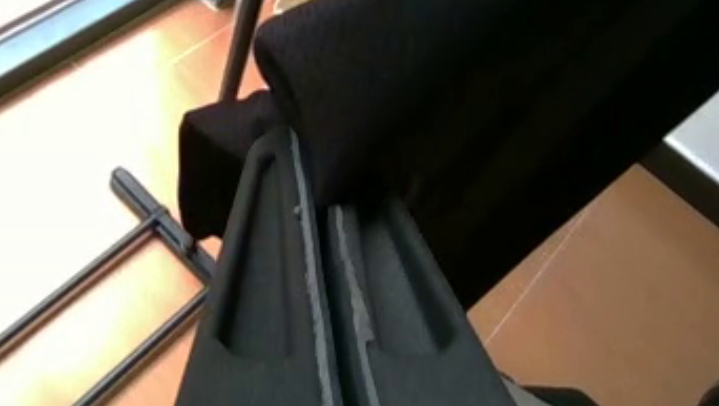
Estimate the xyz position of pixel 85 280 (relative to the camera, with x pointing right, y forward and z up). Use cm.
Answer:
(-46.6, 110.4, -13.2)

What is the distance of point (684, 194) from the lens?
1641 mm

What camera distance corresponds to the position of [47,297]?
3.485ft

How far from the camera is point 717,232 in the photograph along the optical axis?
5.414ft

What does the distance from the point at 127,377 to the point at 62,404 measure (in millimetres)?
108

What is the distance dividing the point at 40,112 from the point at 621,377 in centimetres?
121.5

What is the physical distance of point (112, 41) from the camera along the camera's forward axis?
135.7 cm

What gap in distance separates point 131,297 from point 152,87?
1.485ft

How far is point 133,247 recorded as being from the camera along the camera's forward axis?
1166mm

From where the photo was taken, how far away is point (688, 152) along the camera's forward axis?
1.577 metres

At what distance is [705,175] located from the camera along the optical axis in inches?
62.33

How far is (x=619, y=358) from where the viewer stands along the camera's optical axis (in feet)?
4.579

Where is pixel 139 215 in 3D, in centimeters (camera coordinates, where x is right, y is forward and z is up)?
(-40.1, 119.8, -2.3)

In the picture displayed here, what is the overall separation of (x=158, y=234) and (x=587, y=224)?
91.0 centimetres

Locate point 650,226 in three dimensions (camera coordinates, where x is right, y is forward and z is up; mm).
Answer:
(628, 1593, -48)

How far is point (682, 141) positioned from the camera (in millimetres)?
1574

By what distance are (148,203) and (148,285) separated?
152mm

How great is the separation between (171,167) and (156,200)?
0.304ft
